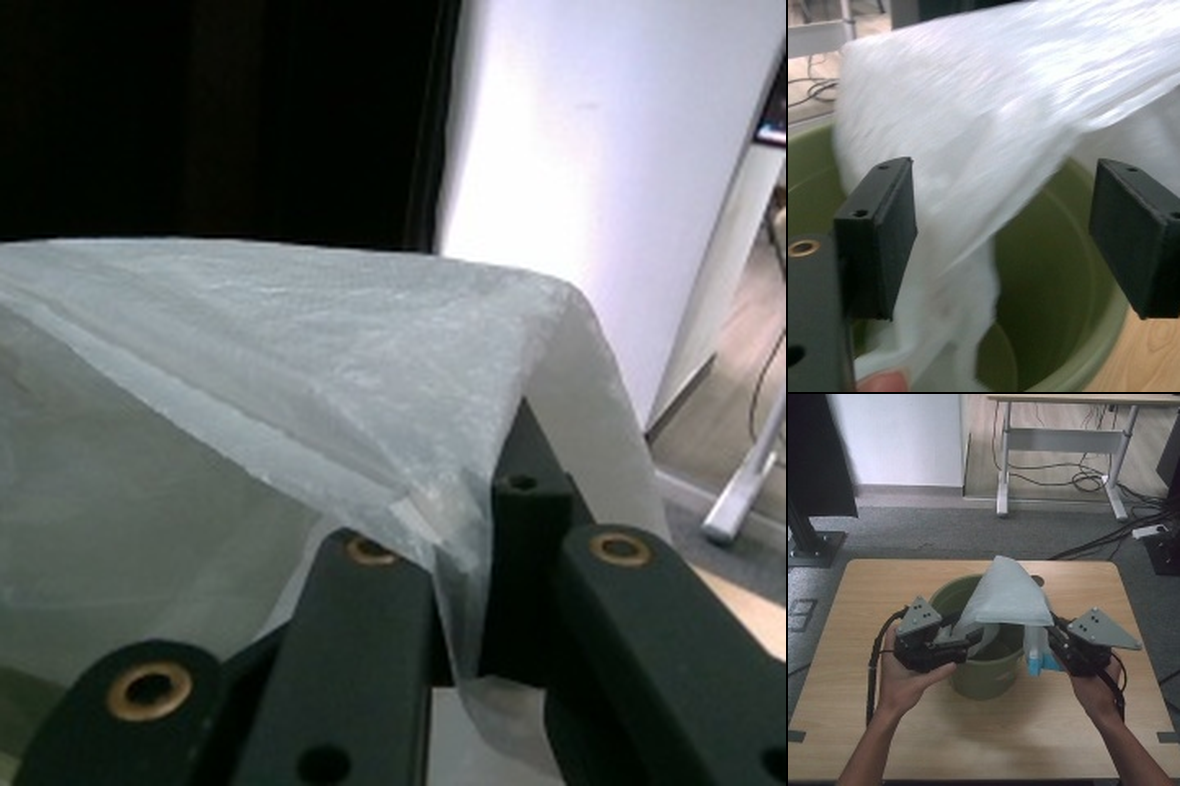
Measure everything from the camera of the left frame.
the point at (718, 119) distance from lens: 5 feet
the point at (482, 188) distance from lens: 6 feet
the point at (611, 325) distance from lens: 6 feet
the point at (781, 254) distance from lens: 13 feet
